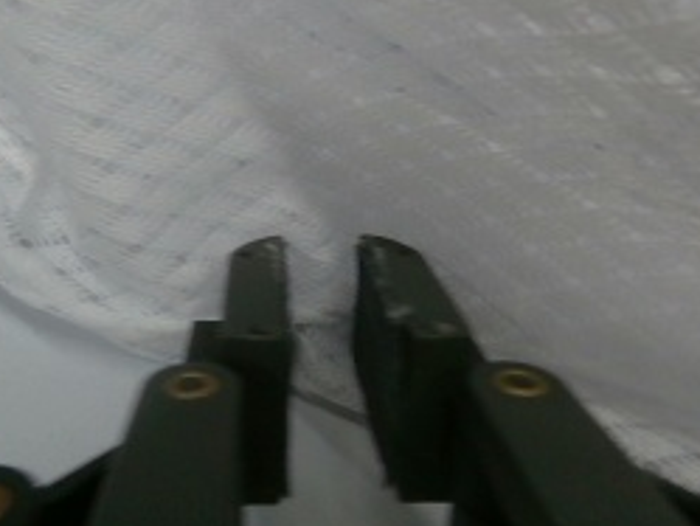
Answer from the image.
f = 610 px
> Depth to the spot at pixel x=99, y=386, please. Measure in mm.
101
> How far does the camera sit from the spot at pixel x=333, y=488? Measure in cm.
10.3
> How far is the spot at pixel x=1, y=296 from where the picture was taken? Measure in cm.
9.5
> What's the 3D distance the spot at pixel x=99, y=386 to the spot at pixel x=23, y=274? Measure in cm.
2.3
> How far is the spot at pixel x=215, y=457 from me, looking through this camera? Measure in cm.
5.9
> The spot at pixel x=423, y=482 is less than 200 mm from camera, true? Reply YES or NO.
YES
